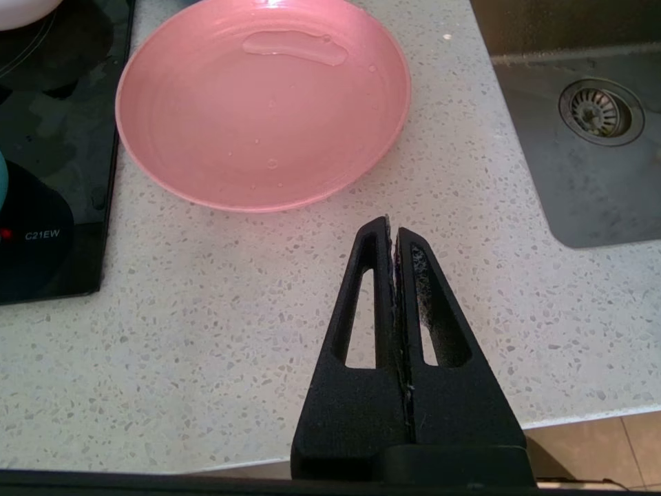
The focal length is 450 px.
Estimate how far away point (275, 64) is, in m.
0.362
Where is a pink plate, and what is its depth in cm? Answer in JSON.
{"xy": [265, 87], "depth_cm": 35.3}
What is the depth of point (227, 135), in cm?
32.9
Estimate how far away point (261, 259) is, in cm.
28.5
